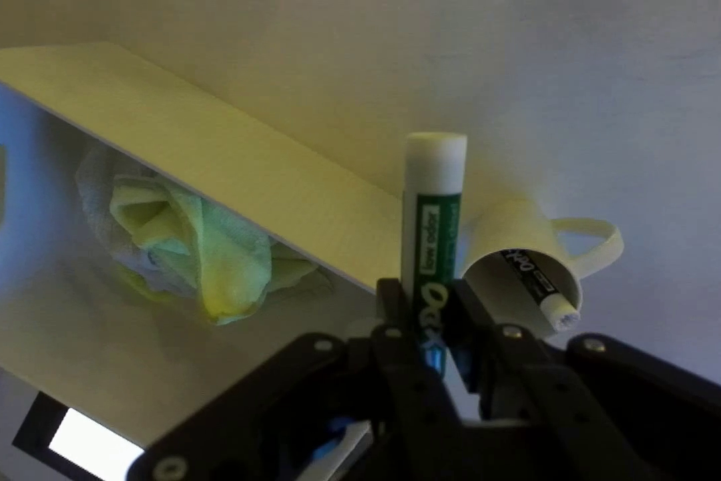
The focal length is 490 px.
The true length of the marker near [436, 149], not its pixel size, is 6.6 centimetres.
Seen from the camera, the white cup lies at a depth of 35.2 centimetres.
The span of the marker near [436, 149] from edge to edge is 1.6 centimetres.
